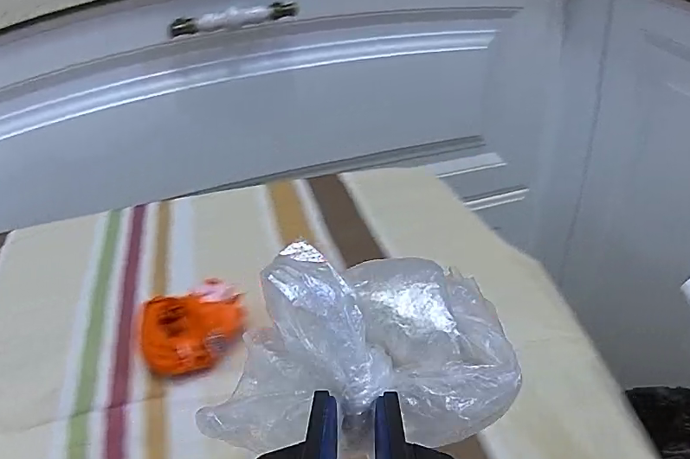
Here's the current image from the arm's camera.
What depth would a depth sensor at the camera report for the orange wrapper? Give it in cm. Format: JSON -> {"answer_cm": 24.9}
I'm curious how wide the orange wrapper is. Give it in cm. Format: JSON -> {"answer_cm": 3.9}
